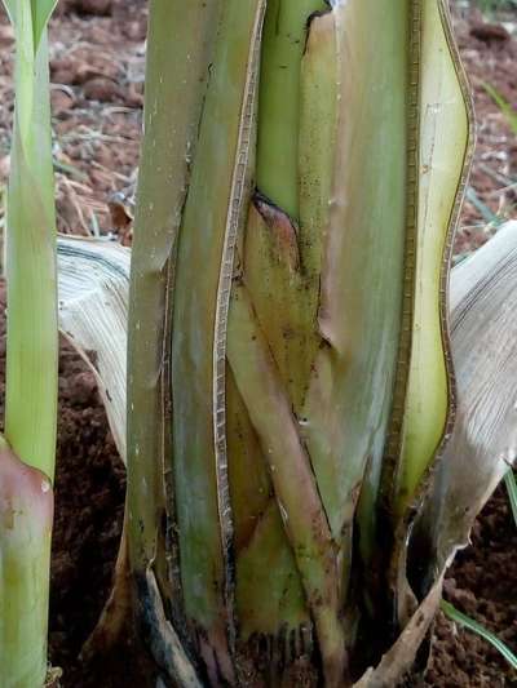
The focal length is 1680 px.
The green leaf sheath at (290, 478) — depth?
Depth: 90 cm.

